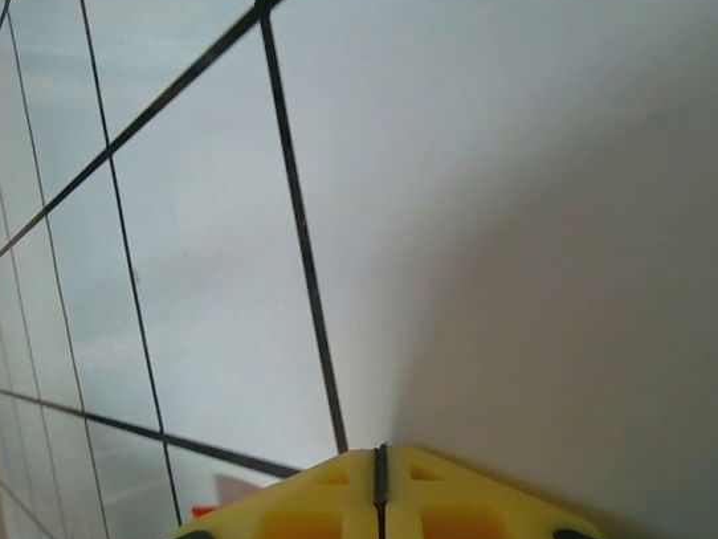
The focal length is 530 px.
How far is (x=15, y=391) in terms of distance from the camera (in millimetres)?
391

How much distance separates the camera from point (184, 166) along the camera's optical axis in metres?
0.14

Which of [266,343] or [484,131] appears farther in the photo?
[266,343]

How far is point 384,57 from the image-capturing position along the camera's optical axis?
85 mm

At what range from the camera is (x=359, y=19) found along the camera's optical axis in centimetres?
8.8

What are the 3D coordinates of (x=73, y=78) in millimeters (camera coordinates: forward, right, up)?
(198, -107, 71)

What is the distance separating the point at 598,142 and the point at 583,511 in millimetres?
49

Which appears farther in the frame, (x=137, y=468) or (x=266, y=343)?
(x=137, y=468)

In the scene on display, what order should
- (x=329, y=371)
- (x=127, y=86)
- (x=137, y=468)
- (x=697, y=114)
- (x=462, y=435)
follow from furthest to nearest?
(x=137, y=468) → (x=127, y=86) → (x=329, y=371) → (x=462, y=435) → (x=697, y=114)

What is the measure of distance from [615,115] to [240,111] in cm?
8.2

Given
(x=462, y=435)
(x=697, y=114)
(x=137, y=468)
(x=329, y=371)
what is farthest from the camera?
(x=137, y=468)

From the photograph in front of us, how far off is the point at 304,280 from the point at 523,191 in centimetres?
5.3

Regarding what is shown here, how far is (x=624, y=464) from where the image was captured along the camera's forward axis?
0.06 metres

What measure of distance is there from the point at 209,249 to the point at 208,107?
0.115ft

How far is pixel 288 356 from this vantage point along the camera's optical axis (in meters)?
0.12

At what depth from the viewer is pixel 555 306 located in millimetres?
69

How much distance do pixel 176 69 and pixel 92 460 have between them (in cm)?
20.4

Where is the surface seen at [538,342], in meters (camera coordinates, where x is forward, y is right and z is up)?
(0.071, 0.025, -0.010)

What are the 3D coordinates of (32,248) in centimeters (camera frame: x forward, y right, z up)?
(28.7, -17.8, 1.1)

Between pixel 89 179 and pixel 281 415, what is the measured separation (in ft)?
0.44

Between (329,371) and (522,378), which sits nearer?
(522,378)

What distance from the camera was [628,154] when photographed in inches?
2.36

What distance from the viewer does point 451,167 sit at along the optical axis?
78 millimetres
